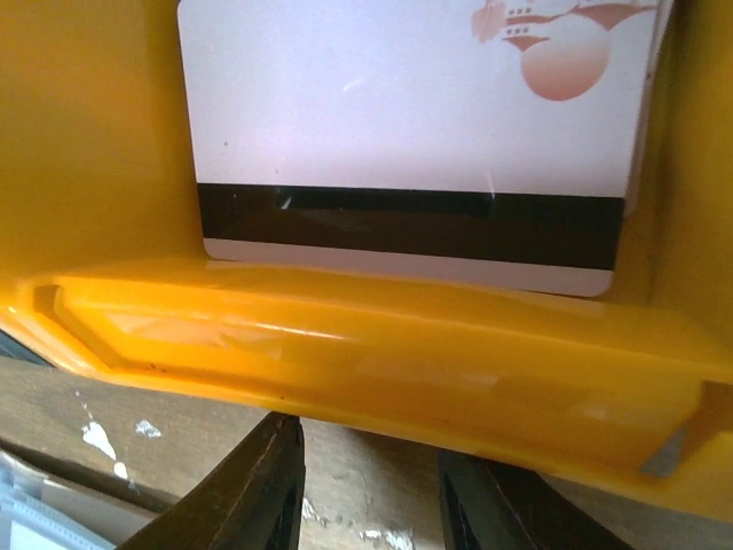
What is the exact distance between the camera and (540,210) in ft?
0.266

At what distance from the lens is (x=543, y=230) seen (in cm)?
8.2

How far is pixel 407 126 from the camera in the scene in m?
0.082

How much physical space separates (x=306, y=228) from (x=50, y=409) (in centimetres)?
10.7

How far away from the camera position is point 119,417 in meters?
0.127

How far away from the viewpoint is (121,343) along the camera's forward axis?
0.071m

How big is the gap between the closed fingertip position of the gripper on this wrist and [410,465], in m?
0.014

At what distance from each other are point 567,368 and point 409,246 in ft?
0.135

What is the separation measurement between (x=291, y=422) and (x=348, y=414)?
0.019 metres

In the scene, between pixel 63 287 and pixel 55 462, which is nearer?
pixel 63 287

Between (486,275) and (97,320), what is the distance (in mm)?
68

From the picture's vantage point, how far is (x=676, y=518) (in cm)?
8.4

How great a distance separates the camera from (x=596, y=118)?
7.4cm

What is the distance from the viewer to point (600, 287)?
8.2 centimetres

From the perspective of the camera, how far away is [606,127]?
0.074m

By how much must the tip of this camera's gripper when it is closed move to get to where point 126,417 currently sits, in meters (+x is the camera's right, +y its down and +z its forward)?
(-0.069, 0.007, 0.031)

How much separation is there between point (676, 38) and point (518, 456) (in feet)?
0.244

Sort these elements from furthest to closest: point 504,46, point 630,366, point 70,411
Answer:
1. point 70,411
2. point 504,46
3. point 630,366

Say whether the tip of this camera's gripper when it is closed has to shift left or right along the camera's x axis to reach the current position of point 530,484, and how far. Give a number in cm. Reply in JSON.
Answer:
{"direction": "right", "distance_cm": 2.2}

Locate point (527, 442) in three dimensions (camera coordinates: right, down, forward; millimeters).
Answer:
(22, 23, 63)

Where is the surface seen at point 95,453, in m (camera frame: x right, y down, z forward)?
(-0.080, 0.052, 0.130)

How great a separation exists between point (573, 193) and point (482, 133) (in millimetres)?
19

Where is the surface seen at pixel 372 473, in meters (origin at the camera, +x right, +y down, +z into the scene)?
(0.001, 0.045, 0.103)

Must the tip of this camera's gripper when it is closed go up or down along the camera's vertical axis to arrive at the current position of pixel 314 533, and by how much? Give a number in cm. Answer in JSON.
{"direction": "down", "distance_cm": 2.9}

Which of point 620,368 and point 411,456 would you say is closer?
point 620,368

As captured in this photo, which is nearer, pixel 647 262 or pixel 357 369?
pixel 357 369

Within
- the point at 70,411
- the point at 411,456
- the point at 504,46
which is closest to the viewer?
the point at 504,46
